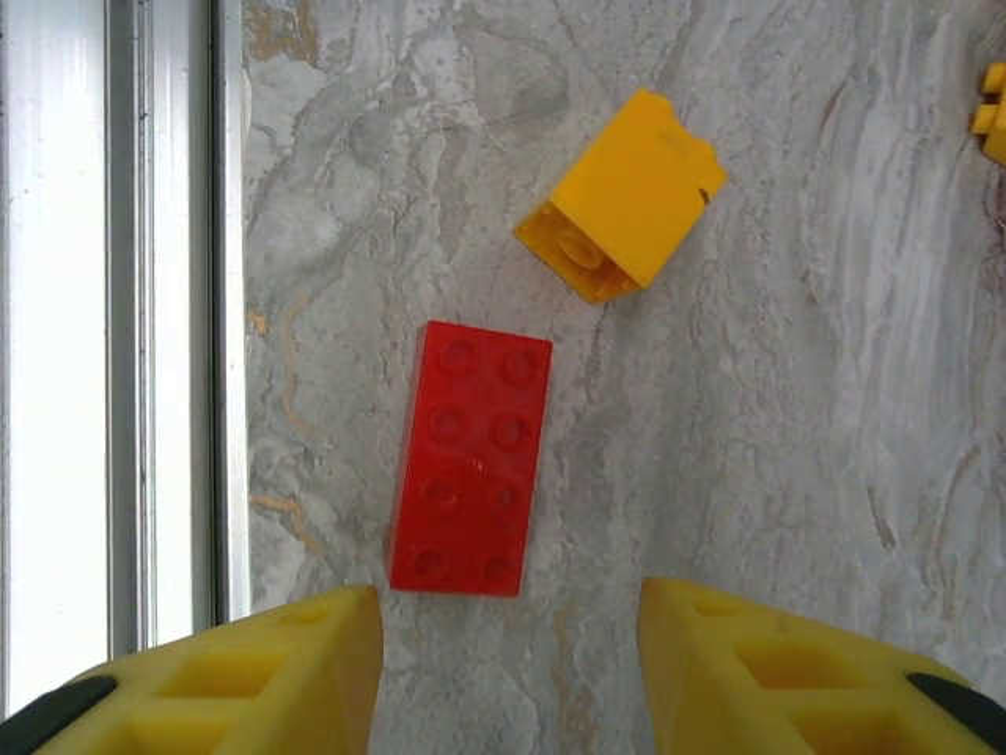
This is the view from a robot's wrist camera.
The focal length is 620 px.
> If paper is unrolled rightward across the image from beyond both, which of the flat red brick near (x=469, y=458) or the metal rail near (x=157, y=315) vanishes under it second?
the flat red brick
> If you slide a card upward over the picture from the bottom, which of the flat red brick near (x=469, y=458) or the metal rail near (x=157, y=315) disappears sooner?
the flat red brick
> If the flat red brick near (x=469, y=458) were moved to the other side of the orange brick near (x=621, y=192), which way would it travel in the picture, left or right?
right
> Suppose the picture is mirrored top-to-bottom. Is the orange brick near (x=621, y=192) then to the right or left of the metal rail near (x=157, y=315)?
right
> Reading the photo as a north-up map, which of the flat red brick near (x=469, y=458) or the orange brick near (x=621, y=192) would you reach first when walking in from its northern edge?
the orange brick
